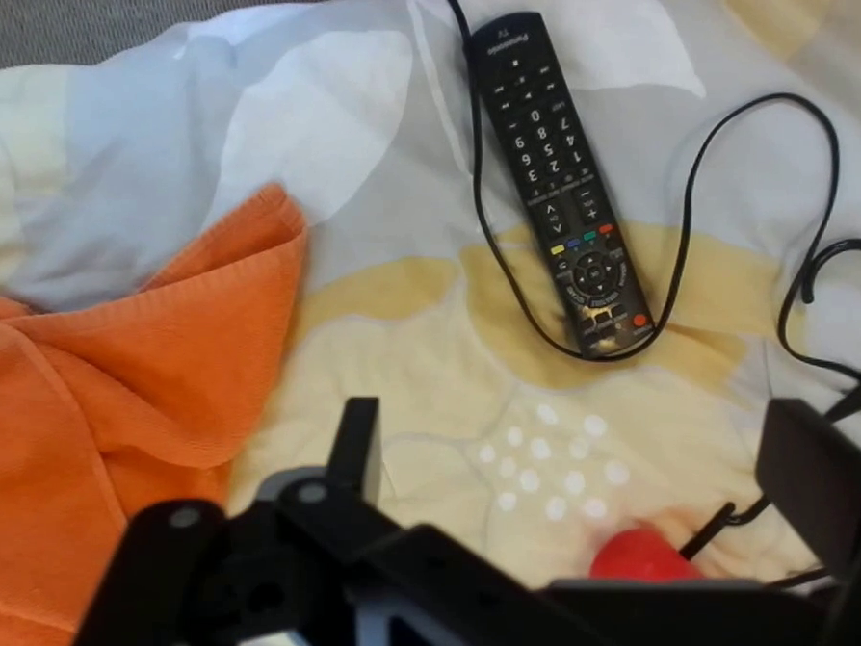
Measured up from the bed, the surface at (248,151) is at 0 centimeters.
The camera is 45 centimeters above the bed.
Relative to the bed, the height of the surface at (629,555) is 2 centimeters.
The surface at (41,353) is 4 centimeters above the bed.
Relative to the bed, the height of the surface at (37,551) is 9 centimeters.
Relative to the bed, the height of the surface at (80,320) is 3 centimeters.
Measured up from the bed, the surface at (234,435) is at 3 centimeters.
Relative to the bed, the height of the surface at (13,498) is 9 centimeters.
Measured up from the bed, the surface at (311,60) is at 0 centimeters.
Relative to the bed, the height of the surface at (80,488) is 6 centimeters.
